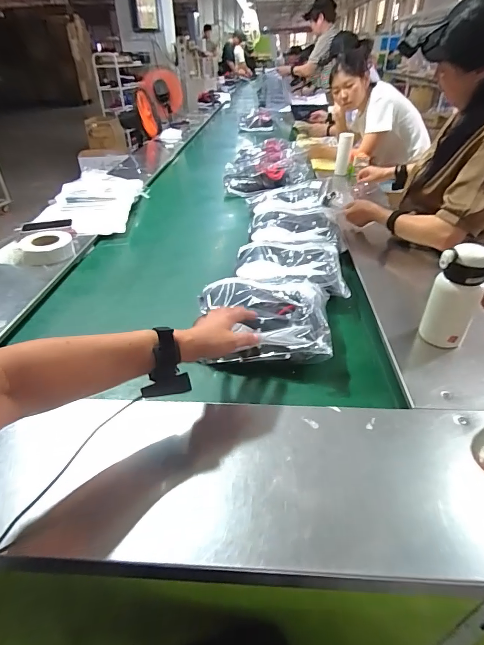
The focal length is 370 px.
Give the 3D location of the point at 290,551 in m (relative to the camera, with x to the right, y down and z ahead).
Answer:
(0.057, 0.267, 0.428)

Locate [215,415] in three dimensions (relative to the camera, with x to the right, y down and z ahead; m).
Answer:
(-0.044, 0.151, 0.600)

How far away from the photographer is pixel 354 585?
40.7 cm

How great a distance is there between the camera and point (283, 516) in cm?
46.1

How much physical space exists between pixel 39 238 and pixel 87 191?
49.1 cm

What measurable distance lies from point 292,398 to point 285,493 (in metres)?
0.199

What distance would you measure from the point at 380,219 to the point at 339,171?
33.77 inches

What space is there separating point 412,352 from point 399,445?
244 mm

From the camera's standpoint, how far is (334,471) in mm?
510

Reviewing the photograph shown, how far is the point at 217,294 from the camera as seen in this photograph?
0.800 metres

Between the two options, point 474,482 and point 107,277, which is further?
point 107,277

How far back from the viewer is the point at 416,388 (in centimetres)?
64.8

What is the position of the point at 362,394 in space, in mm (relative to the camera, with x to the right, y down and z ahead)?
(219, 130, 669)

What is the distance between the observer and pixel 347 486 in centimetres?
49.5

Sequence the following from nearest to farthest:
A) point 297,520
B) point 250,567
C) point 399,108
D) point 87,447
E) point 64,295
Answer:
point 250,567, point 297,520, point 87,447, point 64,295, point 399,108

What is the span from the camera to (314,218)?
112.2 cm

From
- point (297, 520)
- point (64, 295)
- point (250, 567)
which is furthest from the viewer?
point (64, 295)

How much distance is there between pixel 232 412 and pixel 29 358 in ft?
1.018

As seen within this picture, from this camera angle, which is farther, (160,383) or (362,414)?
(362,414)

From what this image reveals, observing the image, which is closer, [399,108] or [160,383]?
[160,383]

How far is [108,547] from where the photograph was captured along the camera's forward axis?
43.2cm

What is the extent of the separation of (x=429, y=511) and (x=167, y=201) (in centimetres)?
152.0

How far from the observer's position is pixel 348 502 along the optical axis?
47.6 cm
